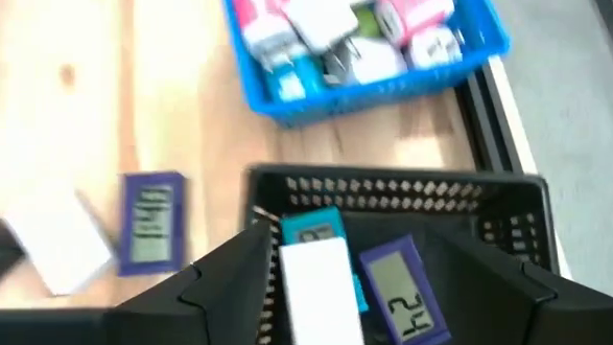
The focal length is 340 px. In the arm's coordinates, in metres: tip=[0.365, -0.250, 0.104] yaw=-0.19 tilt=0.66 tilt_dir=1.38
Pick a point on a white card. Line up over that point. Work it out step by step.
White card: at (327, 330)
Going straight down, the gripper lands at: (342, 259)
Gap right in the picture ≈ -0.008 m
Gap up in the picture ≈ -0.035 m
Picture right, in the arm's axes = (cos(yaw), sin(yaw)) = (cos(-0.19), sin(-0.19)) = (0.982, -0.189)
Picture up, in the arm's axes = (-sin(yaw), cos(yaw)) = (0.189, 0.982)
Move = gap right × picture right + gap up × picture up = -0.008 × (0.982, -0.189) + (-0.035) × (0.189, 0.982) = (-0.014, -0.033) m
New position = tip + move = (0.365, -0.250) + (-0.014, -0.033) = (0.351, -0.283) m
Distance to move = √((-0.014)² + (-0.033)²) = 0.036 m
Lined up to begin with (within 0.02 m)? 0.036 ≥ 0.02, so no
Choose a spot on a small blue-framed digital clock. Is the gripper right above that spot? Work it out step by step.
Small blue-framed digital clock: at (152, 215)
Going straight down, the gripper lands at: (342, 259)
Gap right in the picture ≈ -0.115 m
Gap up in the picture ≈ 0.027 m
Picture right, in the arm's axes = (cos(yaw), sin(yaw)) = (cos(-0.19), sin(-0.19)) = (0.982, -0.189)
Picture up, in the arm's axes = (-sin(yaw), cos(yaw)) = (0.189, 0.982)
Move = gap right × picture right + gap up × picture up = -0.115 × (0.982, -0.189) + 0.027 × (0.189, 0.982) = (-0.108, 0.048) m
New position = tip + move = (0.365, -0.250) + (-0.108, 0.048) = (0.257, -0.202) m
Distance to move = √((-0.108)² + 0.048²) = 0.118 m
Lined up (within 0.02 m)? 0.118 ≥ 0.02, so no
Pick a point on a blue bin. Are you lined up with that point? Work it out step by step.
Blue bin: at (475, 20)
Going straight down, the gripper lands at: (342, 259)
Gap right in the picture ≈ 0.080 m
Gap up in the picture ≈ 0.139 m
Picture right, in the arm's axes = (cos(yaw), sin(yaw)) = (cos(-0.19), sin(-0.19)) = (0.982, -0.189)
Picture up, in the arm's axes = (-sin(yaw), cos(yaw)) = (0.189, 0.982)
Move = gap right × picture right + gap up × picture up = 0.080 × (0.982, -0.189) + 0.139 × (0.189, 0.982) = (0.105, 0.121) m
New position = tip + move = (0.365, -0.250) + (0.105, 0.121) = (0.470, -0.129) m
Distance to move = √(0.105² + 0.121²) = 0.160 m
Lined up (within 0.02 m)? 0.160 ≥ 0.02, so no
